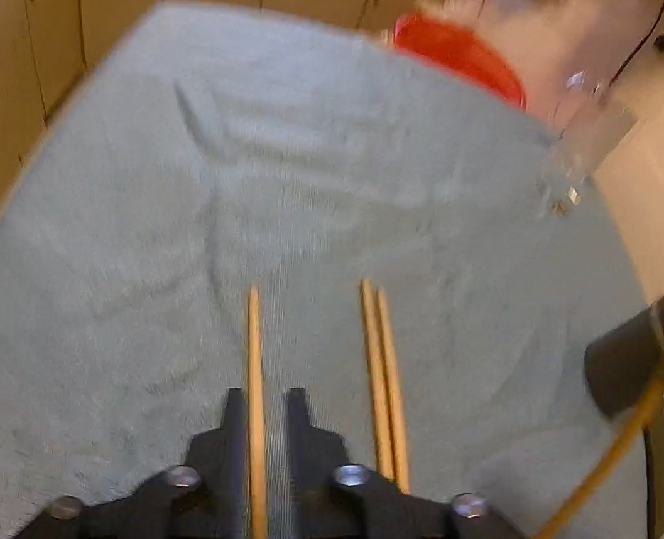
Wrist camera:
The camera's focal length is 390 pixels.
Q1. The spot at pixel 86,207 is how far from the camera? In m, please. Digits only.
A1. 0.208

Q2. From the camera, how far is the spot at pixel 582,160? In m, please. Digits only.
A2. 0.484

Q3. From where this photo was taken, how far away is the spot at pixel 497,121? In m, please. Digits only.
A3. 0.484

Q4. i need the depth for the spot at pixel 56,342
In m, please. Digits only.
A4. 0.160

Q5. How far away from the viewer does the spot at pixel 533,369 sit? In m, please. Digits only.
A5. 0.265

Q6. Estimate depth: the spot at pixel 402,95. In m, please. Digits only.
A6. 0.417

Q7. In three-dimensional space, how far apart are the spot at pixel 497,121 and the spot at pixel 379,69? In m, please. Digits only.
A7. 0.183

